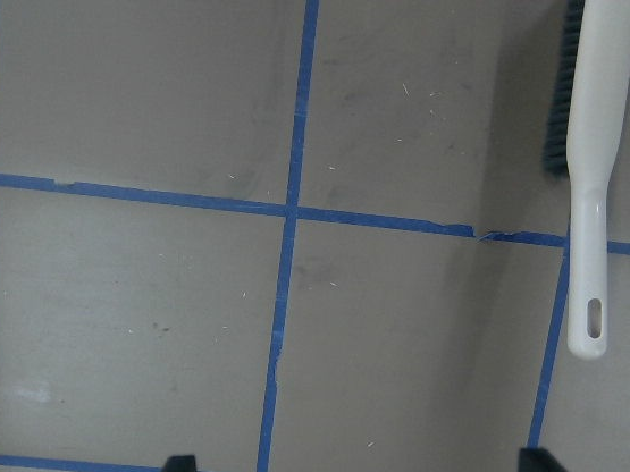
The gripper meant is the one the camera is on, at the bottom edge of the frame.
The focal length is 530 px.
Query: Which horizontal and vertical shift centers the end effector on the long white plastic brush handle, in cm? No need to be exact.
Result: 19cm right, 20cm up
Query: Forward gap along the gripper's axis between gripper tips and the long white plastic brush handle, in cm? No need to be exact.
Result: 23cm
